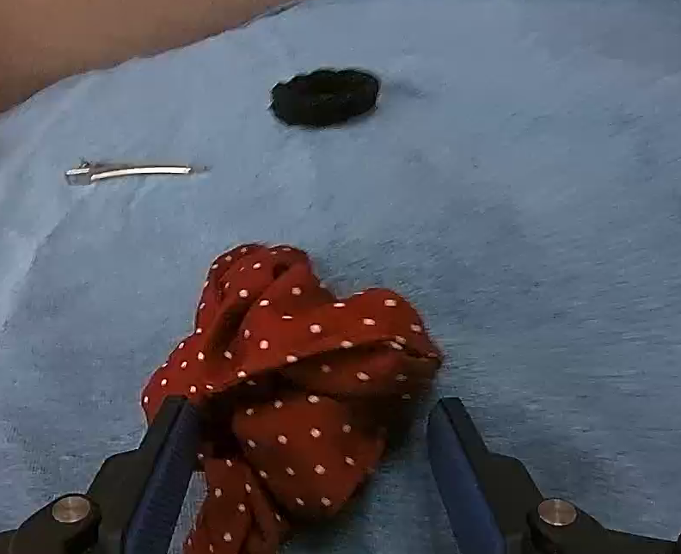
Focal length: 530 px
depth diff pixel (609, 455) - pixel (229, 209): -3.7 inches
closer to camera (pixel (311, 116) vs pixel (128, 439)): pixel (128, 439)
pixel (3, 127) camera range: 13.5 inches
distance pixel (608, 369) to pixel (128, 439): 5.6 inches
